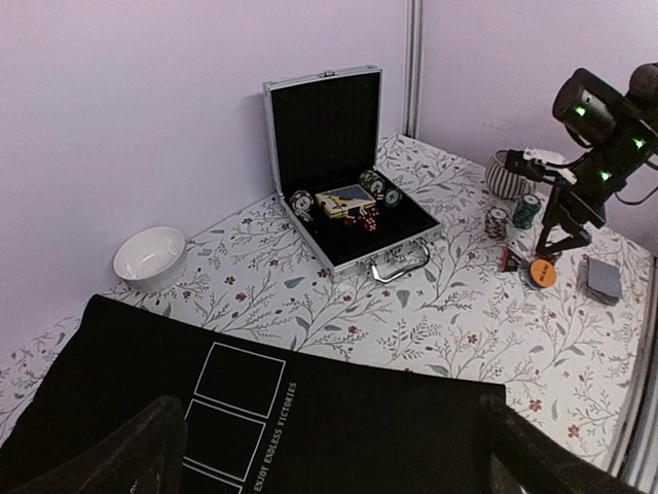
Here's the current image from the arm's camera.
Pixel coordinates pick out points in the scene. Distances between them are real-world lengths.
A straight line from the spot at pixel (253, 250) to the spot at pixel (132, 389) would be 0.29 m long.
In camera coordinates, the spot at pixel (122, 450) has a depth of 0.06 m.
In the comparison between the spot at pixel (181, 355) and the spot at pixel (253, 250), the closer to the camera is the spot at pixel (181, 355).
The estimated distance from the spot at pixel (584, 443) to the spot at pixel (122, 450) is 0.46 m.
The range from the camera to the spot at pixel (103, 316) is 0.44 m.
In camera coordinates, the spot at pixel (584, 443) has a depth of 0.29 m.
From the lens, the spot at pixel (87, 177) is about 0.41 m away.
